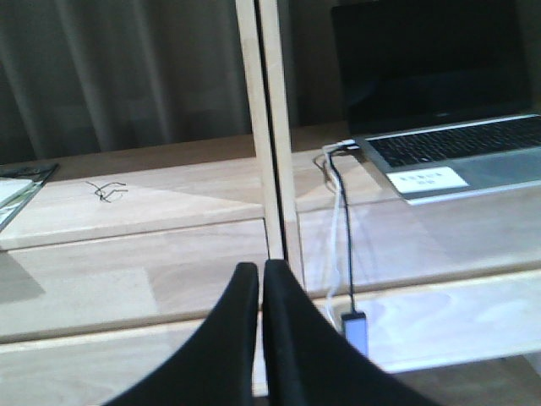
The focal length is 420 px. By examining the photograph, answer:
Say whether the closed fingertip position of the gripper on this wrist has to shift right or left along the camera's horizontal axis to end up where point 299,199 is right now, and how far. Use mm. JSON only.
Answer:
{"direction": "right", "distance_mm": 49}

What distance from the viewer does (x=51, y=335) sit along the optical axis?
600mm

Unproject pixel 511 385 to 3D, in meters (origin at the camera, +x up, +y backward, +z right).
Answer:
(-0.476, -1.006, 0.595)

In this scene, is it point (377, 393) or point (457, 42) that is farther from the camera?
point (457, 42)

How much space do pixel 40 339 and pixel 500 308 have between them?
26.70 inches

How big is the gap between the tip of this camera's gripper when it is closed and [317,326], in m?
0.04

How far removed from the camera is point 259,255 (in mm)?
563

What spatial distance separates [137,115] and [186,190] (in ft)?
1.10

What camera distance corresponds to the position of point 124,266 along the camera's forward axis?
55.6 centimetres

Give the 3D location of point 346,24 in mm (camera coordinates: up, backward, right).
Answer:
(269, -699, 139)

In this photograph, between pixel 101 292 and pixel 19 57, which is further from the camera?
pixel 19 57

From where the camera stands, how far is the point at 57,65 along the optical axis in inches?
32.17

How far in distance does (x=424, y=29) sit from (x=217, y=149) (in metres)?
0.40

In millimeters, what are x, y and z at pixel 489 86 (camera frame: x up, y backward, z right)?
(166, -704, 378)

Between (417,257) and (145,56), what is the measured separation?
604 mm

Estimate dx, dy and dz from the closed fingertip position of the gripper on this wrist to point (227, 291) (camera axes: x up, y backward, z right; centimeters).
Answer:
(0.5, 2.3, -0.8)

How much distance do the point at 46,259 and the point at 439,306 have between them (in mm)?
556

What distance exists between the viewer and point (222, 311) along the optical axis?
88mm

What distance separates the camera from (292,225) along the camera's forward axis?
55.3 cm

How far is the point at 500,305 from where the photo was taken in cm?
63.6

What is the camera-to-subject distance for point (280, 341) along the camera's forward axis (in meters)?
0.08

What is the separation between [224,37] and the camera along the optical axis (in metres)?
0.81

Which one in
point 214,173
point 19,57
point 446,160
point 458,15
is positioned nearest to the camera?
point 446,160

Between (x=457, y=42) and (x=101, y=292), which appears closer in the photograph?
(x=101, y=292)

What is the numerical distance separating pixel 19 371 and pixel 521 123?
852 mm

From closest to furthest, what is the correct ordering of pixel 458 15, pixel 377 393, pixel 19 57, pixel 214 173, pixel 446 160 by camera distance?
pixel 377 393
pixel 446 160
pixel 214 173
pixel 458 15
pixel 19 57

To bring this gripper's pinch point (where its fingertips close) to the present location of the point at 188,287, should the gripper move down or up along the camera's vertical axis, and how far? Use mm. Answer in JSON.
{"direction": "down", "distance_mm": 109}
